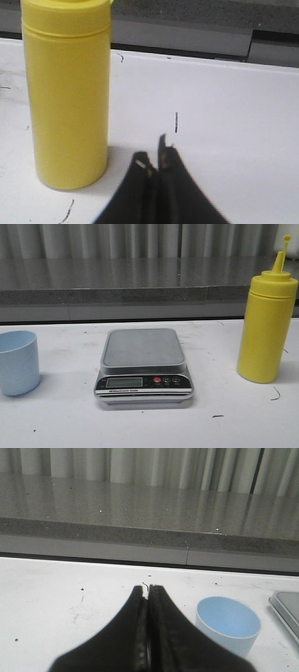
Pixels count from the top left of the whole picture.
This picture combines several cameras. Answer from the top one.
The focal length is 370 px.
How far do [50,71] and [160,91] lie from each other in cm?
22.5

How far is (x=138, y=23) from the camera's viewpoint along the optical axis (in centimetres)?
52.2

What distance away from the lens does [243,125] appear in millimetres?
415

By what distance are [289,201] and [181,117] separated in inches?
5.59

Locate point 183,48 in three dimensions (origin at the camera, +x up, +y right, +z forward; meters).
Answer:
(0.095, 0.051, 0.542)

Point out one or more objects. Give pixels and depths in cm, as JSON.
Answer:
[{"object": "bottle", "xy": [66, 83], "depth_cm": 25.5}]

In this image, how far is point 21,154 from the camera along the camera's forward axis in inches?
13.70

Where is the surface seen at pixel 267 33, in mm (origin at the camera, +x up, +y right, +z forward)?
(113, 169, 524)

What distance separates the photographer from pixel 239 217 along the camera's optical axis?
0.31m

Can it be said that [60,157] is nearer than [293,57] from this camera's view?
Yes

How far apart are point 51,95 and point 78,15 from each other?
0.204 feet

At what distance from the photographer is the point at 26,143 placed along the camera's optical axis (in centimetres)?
36.0

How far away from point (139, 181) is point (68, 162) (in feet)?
0.71

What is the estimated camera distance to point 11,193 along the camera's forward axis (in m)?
0.31

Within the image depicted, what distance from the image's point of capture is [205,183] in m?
0.34

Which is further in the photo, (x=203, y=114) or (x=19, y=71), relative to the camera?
(x=19, y=71)

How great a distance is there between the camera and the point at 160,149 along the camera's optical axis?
0.37 m

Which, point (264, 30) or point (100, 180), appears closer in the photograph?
point (100, 180)
